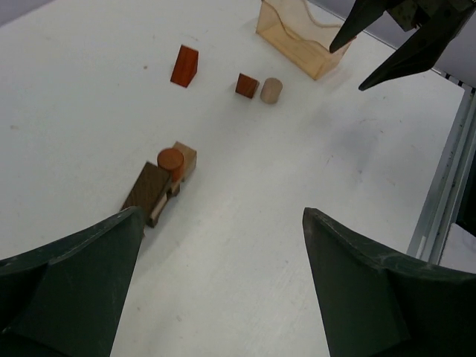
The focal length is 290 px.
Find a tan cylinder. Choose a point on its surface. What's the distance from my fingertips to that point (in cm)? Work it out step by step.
Where the fingertips would meet: pixel (221, 214), depth ≈ 14.9 cm
Tan cylinder: pixel (271, 89), depth ≈ 45.6 cm
Ahead = object depth - fingertip depth = 45.6 - 14.9 = 30.7 cm
Right of the fingertips ≈ 6.7 cm
Down from the fingertips ≈ -16.0 cm
Straight-line distance = sqrt(ahead^2 + right^2 + down^2) = sqrt(30.7^2 + 6.7^2 + (-16.0)^2) = 35.3 cm
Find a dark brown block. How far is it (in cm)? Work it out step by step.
Location: (186, 67)
Edge pixels: (180, 84), (192, 49)
Apparent size = sqrt((192 - 180)^2 + (84 - 49)^2) = 37 px
Real size ≈ 5.6 cm
Depth = focal length * real size / apparent size = 290 * 5.6 / 37 = 43.9 cm
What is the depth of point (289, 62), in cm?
53.2
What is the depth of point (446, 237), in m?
0.419
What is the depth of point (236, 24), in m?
0.556
